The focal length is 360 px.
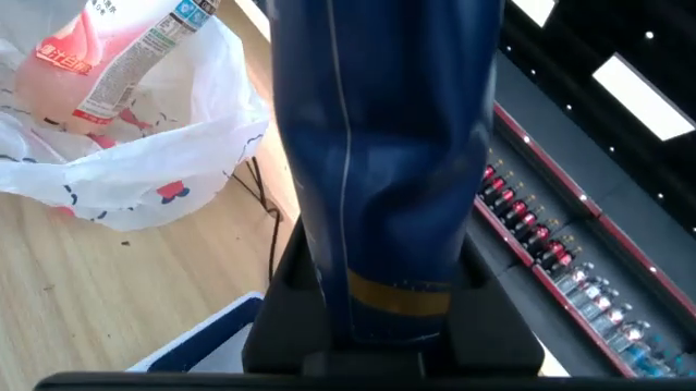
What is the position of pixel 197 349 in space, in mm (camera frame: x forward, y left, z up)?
(165, 70, -72)

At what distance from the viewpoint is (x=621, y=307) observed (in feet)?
7.531

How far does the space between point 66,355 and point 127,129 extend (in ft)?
0.732

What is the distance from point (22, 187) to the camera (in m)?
0.158

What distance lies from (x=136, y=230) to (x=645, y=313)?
2964mm

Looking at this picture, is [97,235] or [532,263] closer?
[97,235]

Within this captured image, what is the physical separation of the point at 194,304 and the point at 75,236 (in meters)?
0.092

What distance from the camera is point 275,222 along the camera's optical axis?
493 millimetres

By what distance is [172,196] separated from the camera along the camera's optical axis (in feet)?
0.912

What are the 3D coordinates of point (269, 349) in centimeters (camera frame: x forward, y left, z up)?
(6.7, 1.5, -2.9)

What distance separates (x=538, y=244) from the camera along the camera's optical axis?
2465 mm

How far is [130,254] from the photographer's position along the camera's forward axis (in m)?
0.249

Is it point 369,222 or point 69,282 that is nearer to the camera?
point 369,222

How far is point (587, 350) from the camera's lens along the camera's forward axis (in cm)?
225.0

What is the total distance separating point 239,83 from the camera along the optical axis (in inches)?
13.69

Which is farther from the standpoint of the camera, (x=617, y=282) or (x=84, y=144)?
(x=617, y=282)

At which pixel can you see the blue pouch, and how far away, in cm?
(379, 153), 5.0 cm

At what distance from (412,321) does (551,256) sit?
276.8 cm
